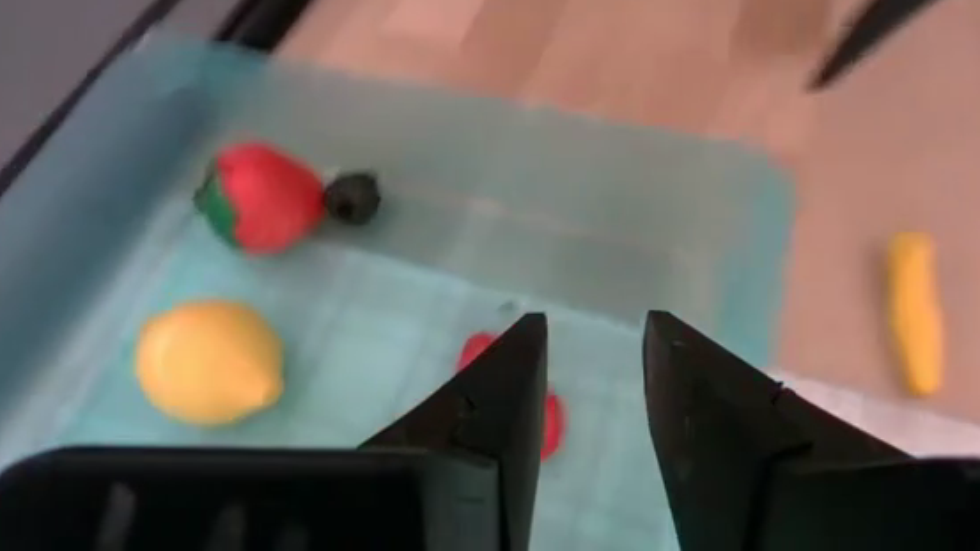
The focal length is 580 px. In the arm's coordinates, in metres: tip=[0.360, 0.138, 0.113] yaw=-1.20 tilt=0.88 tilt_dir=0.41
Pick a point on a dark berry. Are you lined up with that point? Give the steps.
Dark berry: at (353, 197)
Going straight down, the gripper lands at: (592, 452)
Offset right in the image ≈ -0.096 m
Offset up in the image ≈ 0.100 m
Image right, in the arm's axes = (cos(yaw), sin(yaw)) = (cos(-1.20), sin(-1.20)) = (0.362, -0.932)
Image up, in the arm's axes = (-sin(yaw), cos(yaw)) = (0.932, 0.362)
Move = offset right × image right + offset up × image up = -0.096 × (0.362, -0.932) + 0.100 × (0.932, 0.362) = (0.058, 0.126) m
Target = tip + move = (0.360, 0.138) + (0.058, 0.126) = (0.418, 0.264) m
Distance to move = √(0.058² + 0.126²) = 0.139 m
Lined up (within 0.02 m)? 0.139 ≥ 0.02, so no
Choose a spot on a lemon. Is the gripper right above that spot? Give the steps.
Lemon: at (211, 353)
Going straight down, the gripper lands at: (592, 452)
Offset right in the image ≈ -0.128 m
Offset up in the image ≈ 0.025 m
Image right, in the arm's axes = (cos(yaw), sin(yaw)) = (cos(-1.20), sin(-1.20)) = (0.362, -0.932)
Image up, in the arm's axes = (-sin(yaw), cos(yaw)) = (0.932, 0.362)
Move = offset right × image right + offset up × image up = -0.128 × (0.362, -0.932) + 0.025 × (0.932, 0.362) = (-0.023, 0.128) m
Target = tip + move = (0.360, 0.138) + (-0.023, 0.128) = (0.337, 0.266) m
Distance to move = √((-0.023)² + 0.128²) = 0.130 m
Lined up (within 0.02 m)? 0.130 ≥ 0.02, so no
